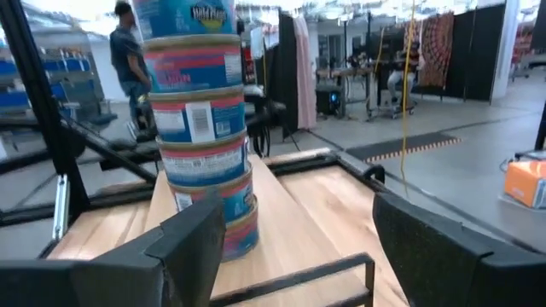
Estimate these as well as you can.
(1) Could you estimate how far the point at (20, 195) is from the camera?
Solution: about 2.74 metres
(2) how far away is the point at (485, 159) from the camera in this shot
Solution: about 2.88 metres
(3) Estimate the camera's range to the point at (421, 141).
Solution: about 3.63 metres
(4) Determine whether the point at (359, 61) is positioned at a distance of less than 3 metres from the camera. Yes or no?
Solution: no
(5) Tell me how far into the scene the point at (383, 127) sits, measured from the camera.
Solution: about 4.41 metres
(6) Next: the point at (388, 121) or the point at (439, 198), which is closer to the camera?
Solution: the point at (439, 198)
(7) Length of the straight line joining the point at (421, 141) and the point at (439, 198)?
Solution: about 1.56 metres
